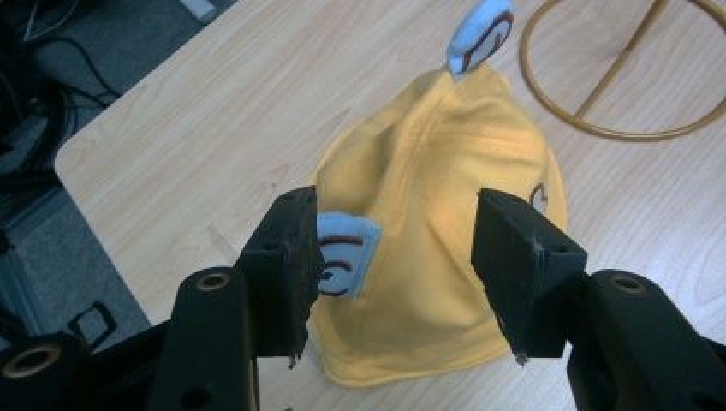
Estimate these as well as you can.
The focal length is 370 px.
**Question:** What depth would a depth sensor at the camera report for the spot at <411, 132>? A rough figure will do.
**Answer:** Approx. 160 mm.

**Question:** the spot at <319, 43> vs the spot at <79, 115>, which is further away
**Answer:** The spot at <79, 115>.

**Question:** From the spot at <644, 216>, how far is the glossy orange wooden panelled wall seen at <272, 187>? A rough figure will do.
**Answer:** No glossy orange wooden panelled wall in this image.

